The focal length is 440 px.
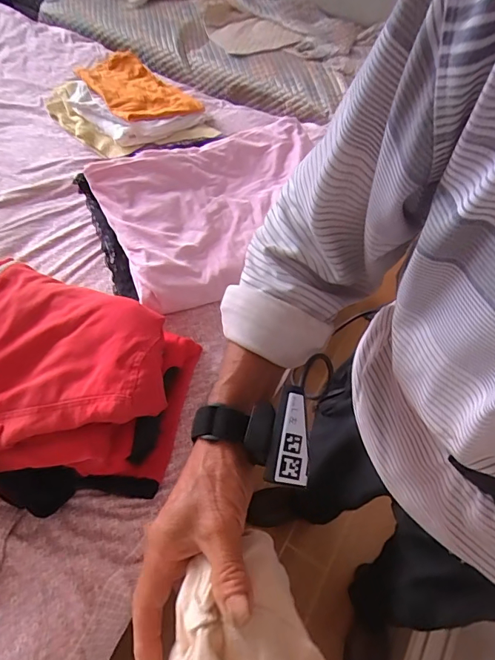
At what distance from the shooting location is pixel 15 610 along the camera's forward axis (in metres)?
0.595

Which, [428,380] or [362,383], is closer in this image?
[428,380]

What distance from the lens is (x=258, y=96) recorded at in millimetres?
1588

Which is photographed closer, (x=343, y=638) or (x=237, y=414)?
(x=237, y=414)

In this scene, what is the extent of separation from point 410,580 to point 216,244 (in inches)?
25.26

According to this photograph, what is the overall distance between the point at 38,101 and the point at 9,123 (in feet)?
0.319

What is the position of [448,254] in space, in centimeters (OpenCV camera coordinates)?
(11.6, -4.3, 25.2)

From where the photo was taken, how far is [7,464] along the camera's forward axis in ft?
1.961

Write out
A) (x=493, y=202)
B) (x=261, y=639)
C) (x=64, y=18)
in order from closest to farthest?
(x=493, y=202), (x=261, y=639), (x=64, y=18)

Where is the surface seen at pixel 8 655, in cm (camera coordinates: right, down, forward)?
(-31.3, 42.7, 57.2)

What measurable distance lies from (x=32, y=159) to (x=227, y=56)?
0.895 metres

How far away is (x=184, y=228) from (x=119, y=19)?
1077 mm

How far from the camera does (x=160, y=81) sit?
1.109 meters

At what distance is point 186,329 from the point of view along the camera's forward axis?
83.5 cm

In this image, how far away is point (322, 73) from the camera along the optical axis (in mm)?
1524

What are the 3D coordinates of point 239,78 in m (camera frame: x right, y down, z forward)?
(-0.028, -0.893, 1.554)

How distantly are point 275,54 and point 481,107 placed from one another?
159.2cm

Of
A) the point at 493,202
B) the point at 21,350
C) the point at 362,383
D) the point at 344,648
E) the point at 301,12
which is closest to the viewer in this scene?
the point at 493,202

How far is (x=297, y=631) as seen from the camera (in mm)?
285

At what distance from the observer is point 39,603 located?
1.975ft

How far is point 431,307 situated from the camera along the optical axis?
289mm

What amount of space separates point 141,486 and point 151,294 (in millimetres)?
323
